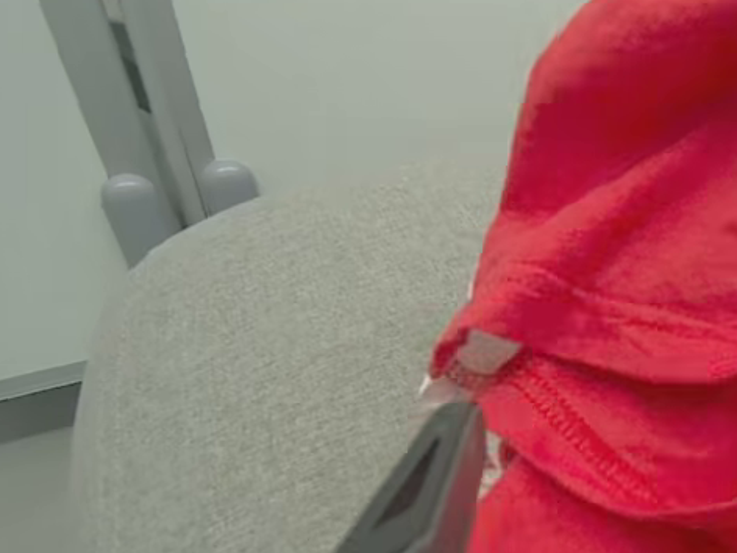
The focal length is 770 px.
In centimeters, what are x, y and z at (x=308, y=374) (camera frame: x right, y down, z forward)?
(-1.9, 3.3, 27.2)

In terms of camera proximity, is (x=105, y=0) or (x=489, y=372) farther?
(x=105, y=0)

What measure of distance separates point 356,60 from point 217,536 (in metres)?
0.497

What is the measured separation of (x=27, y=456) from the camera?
2.546 ft

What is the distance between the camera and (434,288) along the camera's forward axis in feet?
0.961

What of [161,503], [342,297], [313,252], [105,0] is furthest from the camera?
[105,0]

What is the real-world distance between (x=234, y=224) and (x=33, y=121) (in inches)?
12.98

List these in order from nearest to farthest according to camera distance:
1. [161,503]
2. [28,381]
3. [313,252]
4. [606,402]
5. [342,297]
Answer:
[606,402], [161,503], [342,297], [313,252], [28,381]

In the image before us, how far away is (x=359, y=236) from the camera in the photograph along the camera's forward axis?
0.336m

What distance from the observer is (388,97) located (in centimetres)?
68.2

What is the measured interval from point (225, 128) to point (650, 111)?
525 mm

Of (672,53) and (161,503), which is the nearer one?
(672,53)

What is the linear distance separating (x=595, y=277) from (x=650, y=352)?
0.082 feet

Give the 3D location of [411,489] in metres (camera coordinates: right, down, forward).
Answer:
(0.005, 0.026, 0.095)

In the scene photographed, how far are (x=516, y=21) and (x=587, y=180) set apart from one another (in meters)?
0.511

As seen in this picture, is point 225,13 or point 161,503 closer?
point 161,503

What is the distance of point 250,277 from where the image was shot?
0.333m

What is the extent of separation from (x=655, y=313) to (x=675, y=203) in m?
0.028

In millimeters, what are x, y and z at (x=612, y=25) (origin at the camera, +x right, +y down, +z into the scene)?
(58, -61, 183)

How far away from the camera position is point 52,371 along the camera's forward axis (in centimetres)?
76.0

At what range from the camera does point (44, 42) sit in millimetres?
624

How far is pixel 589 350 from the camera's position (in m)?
0.171

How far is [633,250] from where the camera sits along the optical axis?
17.6cm
